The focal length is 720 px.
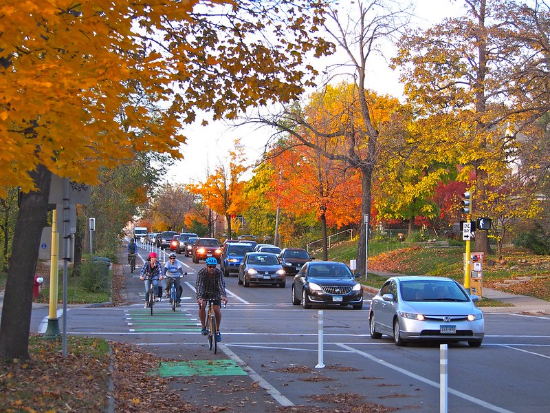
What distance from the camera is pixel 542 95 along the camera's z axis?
28.0 m

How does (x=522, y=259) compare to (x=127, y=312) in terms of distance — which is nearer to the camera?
(x=127, y=312)

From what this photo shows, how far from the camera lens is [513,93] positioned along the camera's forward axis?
27.1 metres

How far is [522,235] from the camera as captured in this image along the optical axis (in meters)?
41.8

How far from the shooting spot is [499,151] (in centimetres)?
3022

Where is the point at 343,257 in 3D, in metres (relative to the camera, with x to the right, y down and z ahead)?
(5.18, 3.88, 54.69)

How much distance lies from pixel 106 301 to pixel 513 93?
55.8 feet

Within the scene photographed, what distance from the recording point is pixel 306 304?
81.7 ft

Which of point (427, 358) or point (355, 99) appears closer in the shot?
point (427, 358)

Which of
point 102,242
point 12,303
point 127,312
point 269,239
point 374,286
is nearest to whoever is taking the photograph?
point 12,303

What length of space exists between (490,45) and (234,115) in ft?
71.0

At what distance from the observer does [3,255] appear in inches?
1371

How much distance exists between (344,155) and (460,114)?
6156 millimetres

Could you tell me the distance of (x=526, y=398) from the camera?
966cm

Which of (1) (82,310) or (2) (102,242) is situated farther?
(2) (102,242)

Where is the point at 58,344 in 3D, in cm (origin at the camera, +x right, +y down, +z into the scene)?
(-393, 250, 1307)

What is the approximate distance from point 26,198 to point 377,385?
5.81 m

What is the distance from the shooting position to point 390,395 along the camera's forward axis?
9883mm

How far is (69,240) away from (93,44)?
599 centimetres

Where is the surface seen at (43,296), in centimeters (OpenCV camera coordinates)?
(-858, 333, 2677)

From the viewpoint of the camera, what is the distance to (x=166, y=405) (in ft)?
30.2

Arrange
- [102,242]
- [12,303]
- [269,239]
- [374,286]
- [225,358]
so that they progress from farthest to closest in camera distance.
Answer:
[269,239] > [102,242] > [374,286] > [225,358] > [12,303]

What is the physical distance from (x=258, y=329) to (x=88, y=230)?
2513cm
